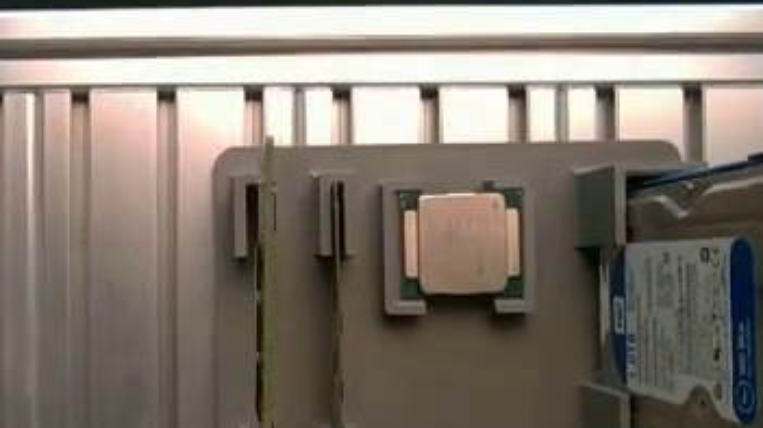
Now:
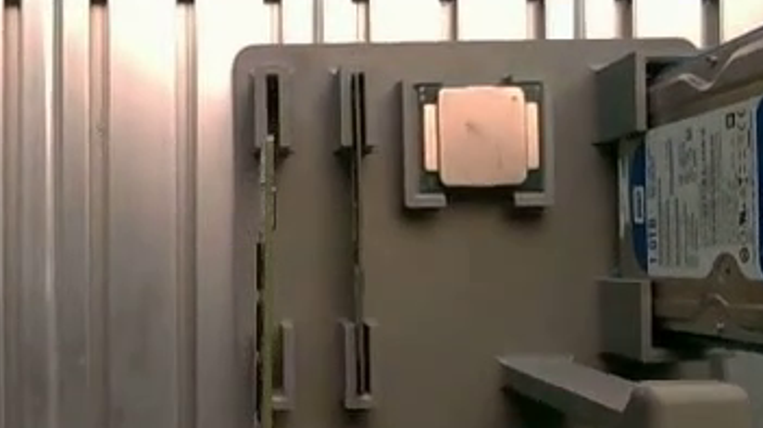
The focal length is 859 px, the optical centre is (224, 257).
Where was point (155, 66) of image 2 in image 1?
[136, 164]
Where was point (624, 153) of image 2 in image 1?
[606, 259]
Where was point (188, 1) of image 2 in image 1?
[169, 99]
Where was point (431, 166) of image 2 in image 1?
[411, 272]
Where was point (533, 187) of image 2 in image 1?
[514, 294]
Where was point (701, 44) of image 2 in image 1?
[683, 149]
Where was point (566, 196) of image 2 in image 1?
[547, 301]
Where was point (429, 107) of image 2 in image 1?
[409, 213]
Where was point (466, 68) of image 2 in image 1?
[447, 172]
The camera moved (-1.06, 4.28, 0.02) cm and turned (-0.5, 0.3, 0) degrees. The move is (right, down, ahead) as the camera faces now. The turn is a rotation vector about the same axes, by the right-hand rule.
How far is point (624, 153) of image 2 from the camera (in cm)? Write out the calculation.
In image 1: (606, 259)
Lens distortion: small
Corrected for the turn = (606, 259) rotated by (0.5, -0.3, 0) degrees = (601, 252)
Shift in y = 252 - 153 = 99 px
Pixels from centre = 252 - 257 = -5 px
Depth = (focal length * move down - pixels from centre * move ahead) / shift = (859 * 4.28 - (-5) * 0.02) / 99 = (3676.52 - (-0.1)) / 99 = 3676.62 / 99 = 37.1 cm
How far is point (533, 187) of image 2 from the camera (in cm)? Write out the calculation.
In image 1: (514, 294)
Lens distortion: small
Corrected for the turn = (514, 294) rotated by (0.5, -0.3, 0) degrees = (509, 286)
Shift in y = 286 - 187 = 99 px
Pixels from centre = 286 - 257 = 29 px
Depth = (focal length * move down - pixels from centre * move ahead) / shift = (859 * 4.28 - 29 * 0.02) / 99 = (3676.52 - 0.58) / 99 = 3675.94 / 99 = 37.1 cm
